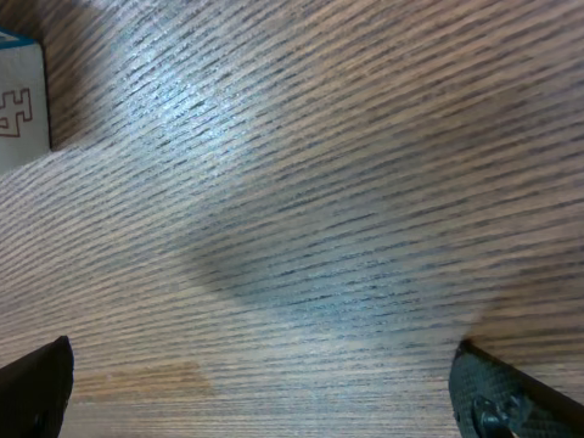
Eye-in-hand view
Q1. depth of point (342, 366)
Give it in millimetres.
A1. About 112 millimetres from the camera.

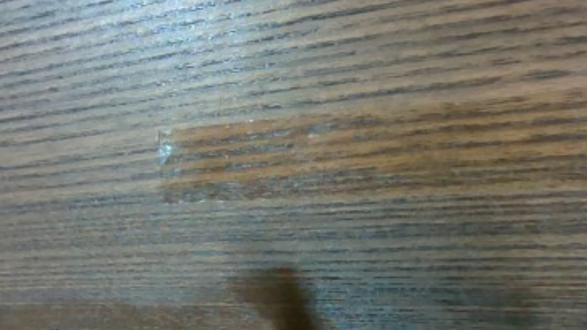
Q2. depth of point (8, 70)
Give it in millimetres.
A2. About 129 millimetres from the camera.

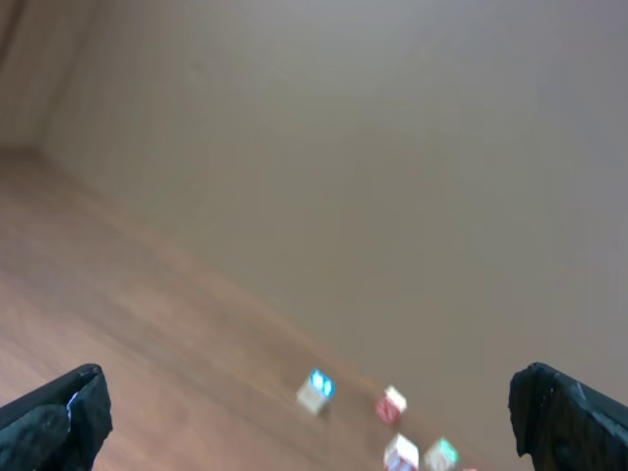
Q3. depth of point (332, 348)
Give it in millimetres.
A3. About 667 millimetres from the camera.

